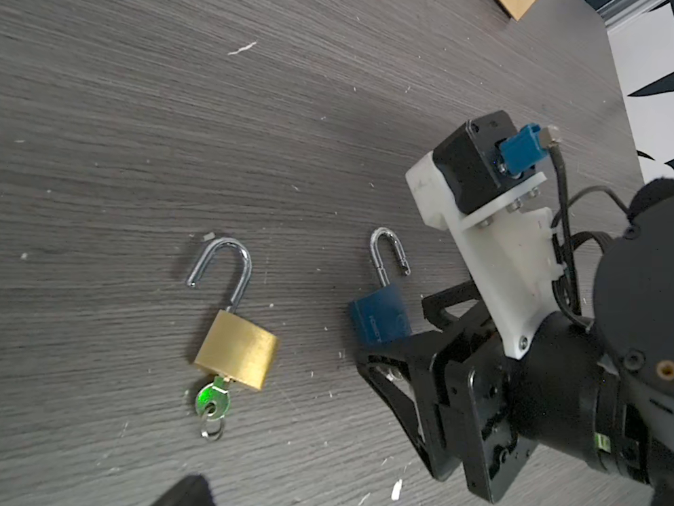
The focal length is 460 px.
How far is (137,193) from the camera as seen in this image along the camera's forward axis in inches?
9.59

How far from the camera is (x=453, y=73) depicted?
1.378 feet

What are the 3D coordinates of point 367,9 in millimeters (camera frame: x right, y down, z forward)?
(28, -187, 372)

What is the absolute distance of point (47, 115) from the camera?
232mm

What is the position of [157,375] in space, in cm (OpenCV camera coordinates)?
(-7.8, 5.2, 22.9)

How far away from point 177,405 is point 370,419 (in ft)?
0.364

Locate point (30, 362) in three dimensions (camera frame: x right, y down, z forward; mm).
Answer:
(-116, 40, 207)

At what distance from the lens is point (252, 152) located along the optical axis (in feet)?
0.926

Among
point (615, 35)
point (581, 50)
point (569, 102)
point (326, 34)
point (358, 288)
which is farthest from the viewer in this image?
point (615, 35)

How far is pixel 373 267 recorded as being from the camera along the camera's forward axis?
311 millimetres

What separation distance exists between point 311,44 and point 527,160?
0.648 ft

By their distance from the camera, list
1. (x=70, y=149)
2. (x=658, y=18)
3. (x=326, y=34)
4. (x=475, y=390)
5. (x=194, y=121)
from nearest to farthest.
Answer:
1. (x=475, y=390)
2. (x=70, y=149)
3. (x=194, y=121)
4. (x=326, y=34)
5. (x=658, y=18)

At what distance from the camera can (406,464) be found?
288 mm

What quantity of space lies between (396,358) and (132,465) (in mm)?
119

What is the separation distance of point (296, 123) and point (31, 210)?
14.5 cm

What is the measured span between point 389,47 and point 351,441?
0.934ft

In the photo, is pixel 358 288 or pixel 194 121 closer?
pixel 194 121

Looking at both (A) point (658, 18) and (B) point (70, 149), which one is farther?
(A) point (658, 18)

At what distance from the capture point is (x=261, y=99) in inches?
11.60

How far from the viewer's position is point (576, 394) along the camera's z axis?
0.553 ft

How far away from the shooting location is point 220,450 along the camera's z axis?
0.235 metres

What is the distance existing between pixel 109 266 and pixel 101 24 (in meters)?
0.116

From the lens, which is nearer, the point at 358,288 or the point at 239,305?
the point at 239,305
